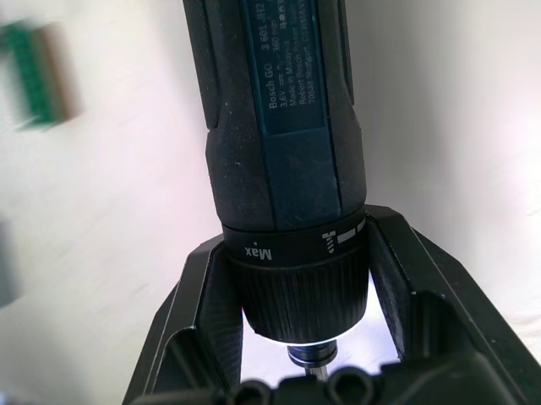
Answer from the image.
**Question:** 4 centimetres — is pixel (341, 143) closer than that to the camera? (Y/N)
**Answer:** N

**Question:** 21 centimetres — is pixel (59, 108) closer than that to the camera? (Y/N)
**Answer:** Y

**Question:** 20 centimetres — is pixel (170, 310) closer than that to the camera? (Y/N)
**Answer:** Y

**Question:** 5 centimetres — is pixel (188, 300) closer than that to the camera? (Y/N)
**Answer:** N

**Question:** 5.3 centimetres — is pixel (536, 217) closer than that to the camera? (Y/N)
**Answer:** N

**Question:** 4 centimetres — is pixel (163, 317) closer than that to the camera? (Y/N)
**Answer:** N

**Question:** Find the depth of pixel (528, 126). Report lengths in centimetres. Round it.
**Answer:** 9

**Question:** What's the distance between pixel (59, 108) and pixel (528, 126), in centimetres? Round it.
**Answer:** 20

